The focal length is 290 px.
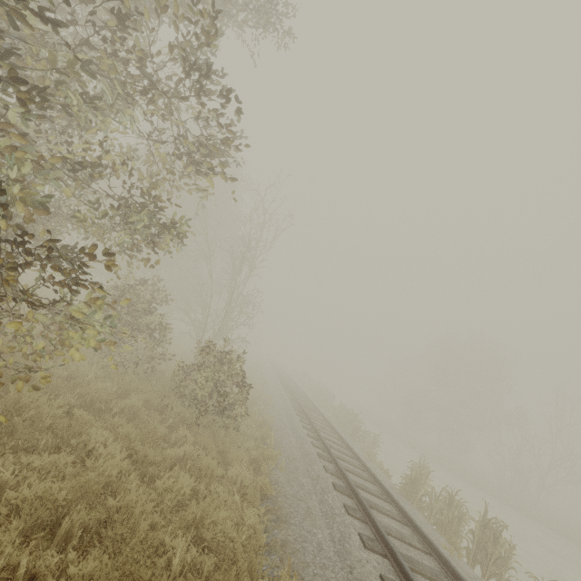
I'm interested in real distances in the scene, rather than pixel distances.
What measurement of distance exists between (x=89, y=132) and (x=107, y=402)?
5.27 metres

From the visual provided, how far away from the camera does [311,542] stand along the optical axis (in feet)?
15.8

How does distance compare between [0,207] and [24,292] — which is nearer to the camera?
[0,207]

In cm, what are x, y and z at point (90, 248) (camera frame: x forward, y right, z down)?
(357, -246, -52)

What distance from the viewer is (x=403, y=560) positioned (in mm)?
4883

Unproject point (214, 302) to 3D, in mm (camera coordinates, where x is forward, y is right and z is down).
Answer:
(30078, -7849, 1269)

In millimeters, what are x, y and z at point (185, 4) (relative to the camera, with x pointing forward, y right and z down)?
(6863, -2477, -6767)

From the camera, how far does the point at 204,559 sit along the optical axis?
376 centimetres

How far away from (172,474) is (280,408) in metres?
9.82

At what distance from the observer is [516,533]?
58.1 feet

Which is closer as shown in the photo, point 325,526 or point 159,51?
point 159,51

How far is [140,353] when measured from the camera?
38.5 ft

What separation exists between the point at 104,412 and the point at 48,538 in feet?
11.7

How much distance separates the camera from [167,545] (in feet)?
12.2

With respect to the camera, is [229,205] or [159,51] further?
[229,205]

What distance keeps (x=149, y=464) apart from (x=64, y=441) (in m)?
1.45

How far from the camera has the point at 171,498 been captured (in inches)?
174

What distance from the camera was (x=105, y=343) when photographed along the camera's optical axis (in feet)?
12.5

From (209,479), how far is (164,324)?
17.4ft

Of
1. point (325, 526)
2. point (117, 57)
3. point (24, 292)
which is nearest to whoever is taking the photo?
point (24, 292)

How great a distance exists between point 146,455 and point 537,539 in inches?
1049

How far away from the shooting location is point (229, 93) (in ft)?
13.6

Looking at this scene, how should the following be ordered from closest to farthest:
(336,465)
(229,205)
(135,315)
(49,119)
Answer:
(49,119)
(336,465)
(135,315)
(229,205)
